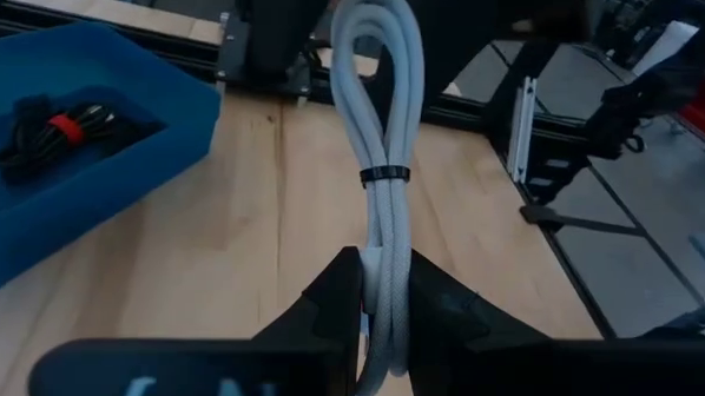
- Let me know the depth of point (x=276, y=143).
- roughly 46.0 cm
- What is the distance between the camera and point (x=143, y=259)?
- roughly 30.7 cm
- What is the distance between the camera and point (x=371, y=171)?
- roughly 10.6 cm
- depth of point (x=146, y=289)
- roughly 29.1 cm
